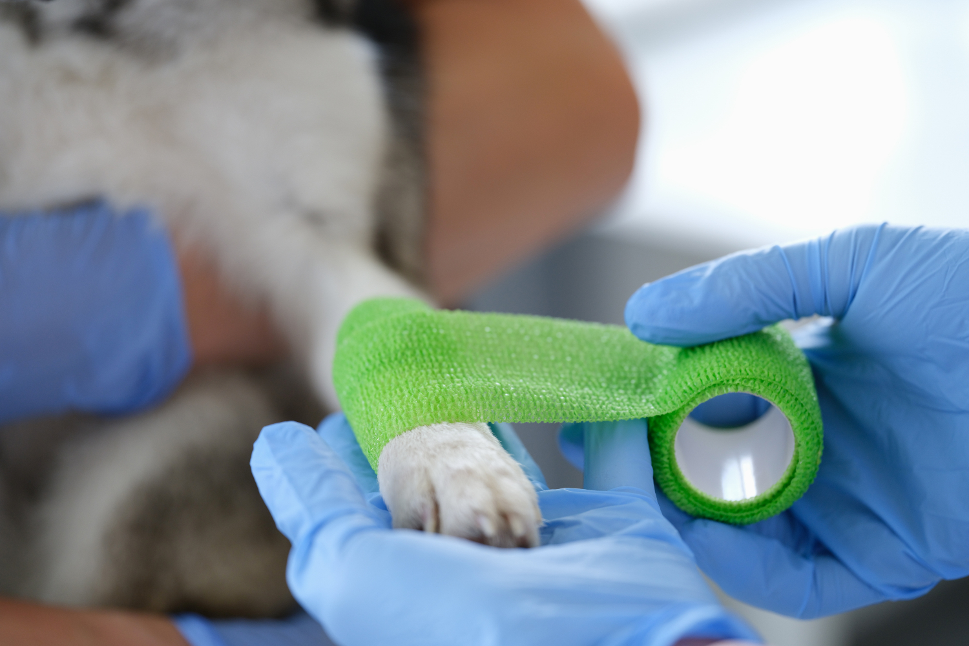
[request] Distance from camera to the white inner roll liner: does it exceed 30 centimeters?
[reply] No
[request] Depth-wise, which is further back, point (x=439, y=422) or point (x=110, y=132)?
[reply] point (x=110, y=132)
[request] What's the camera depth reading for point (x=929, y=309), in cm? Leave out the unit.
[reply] 21.3
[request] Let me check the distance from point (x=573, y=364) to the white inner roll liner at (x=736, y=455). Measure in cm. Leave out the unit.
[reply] 5.0
